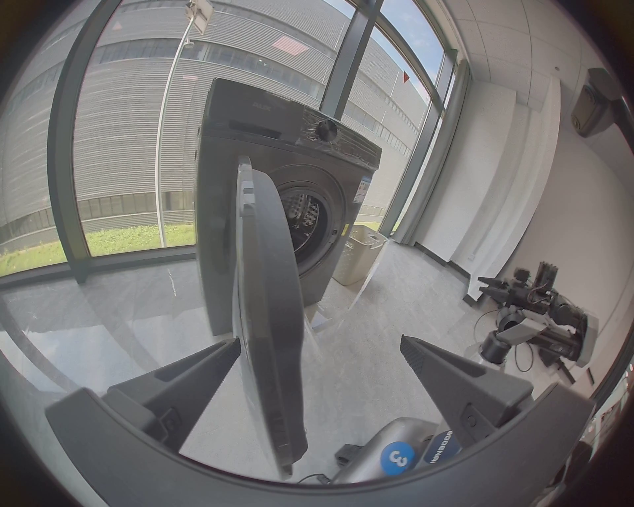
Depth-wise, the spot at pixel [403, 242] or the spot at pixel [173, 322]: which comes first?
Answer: The spot at pixel [173, 322] is closer to the camera.
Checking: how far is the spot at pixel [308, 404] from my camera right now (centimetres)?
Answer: Roughly 49.6 centimetres from the viewpoint.
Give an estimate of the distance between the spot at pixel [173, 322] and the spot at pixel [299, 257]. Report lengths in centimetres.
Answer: Approximately 62.5 centimetres.
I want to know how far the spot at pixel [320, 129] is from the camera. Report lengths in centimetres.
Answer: That's 38.2 centimetres.
